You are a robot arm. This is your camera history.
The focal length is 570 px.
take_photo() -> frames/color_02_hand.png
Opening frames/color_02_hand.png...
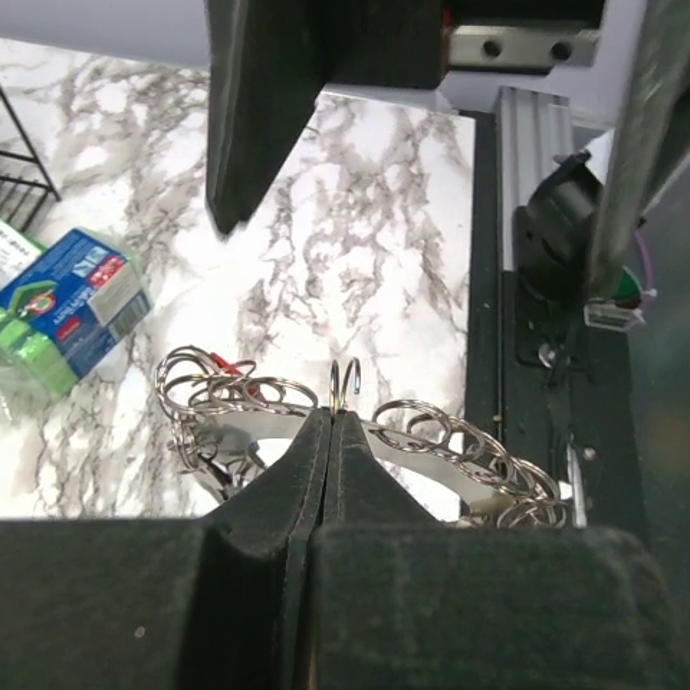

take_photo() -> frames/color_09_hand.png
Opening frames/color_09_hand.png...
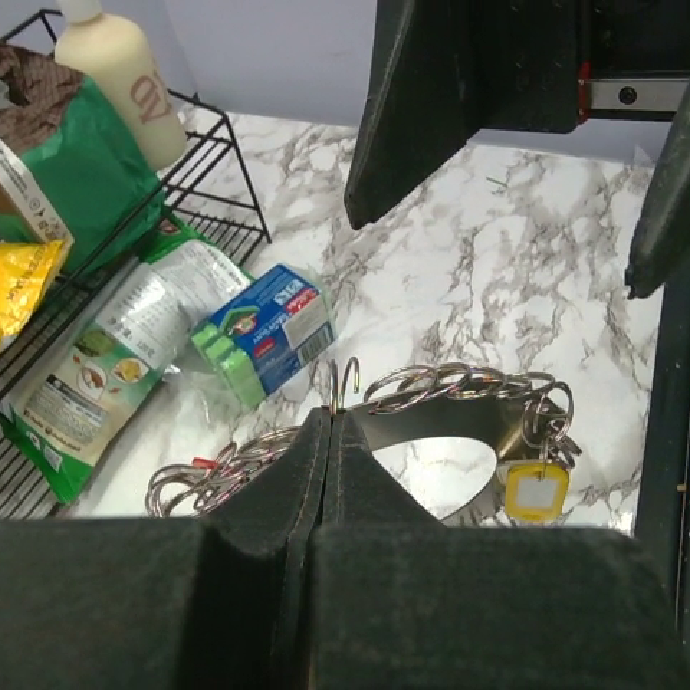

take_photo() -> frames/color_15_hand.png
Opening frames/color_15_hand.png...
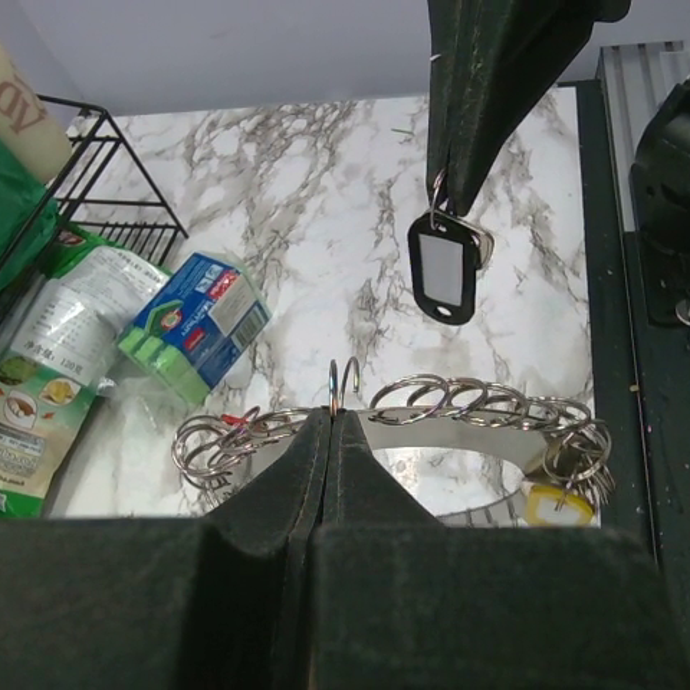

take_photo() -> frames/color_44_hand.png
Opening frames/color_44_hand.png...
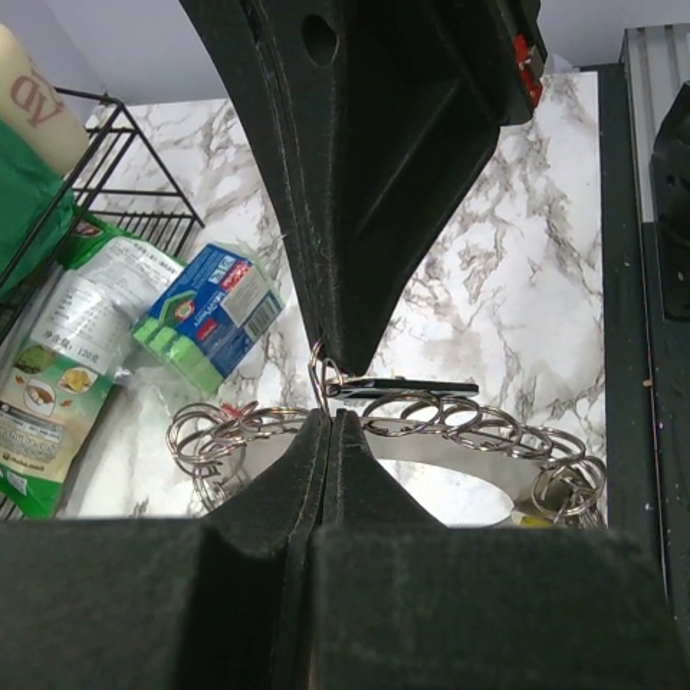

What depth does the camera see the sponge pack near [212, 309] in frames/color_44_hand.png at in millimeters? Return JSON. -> {"result_mm": 492}
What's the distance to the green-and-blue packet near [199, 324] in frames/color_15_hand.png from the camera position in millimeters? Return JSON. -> {"result_mm": 483}
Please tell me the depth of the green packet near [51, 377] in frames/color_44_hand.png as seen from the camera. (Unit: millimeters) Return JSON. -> {"result_mm": 470}
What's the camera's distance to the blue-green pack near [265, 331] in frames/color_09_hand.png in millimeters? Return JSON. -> {"result_mm": 503}
